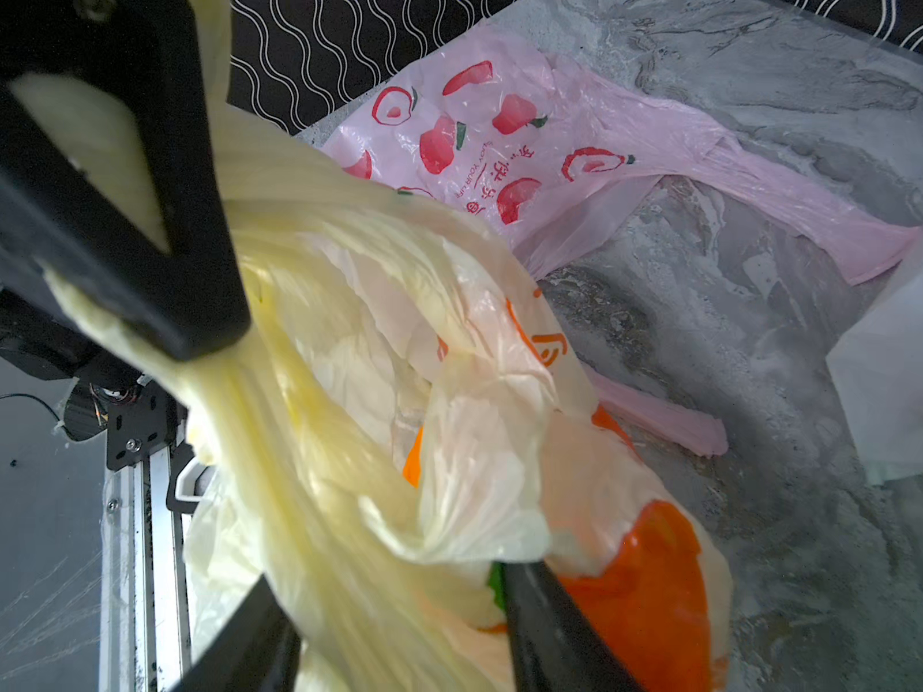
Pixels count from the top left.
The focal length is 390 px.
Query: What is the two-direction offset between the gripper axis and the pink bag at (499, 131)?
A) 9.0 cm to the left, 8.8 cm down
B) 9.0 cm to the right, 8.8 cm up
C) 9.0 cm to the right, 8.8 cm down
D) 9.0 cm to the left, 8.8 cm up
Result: B
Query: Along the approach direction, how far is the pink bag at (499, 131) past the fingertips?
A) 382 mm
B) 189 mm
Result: A
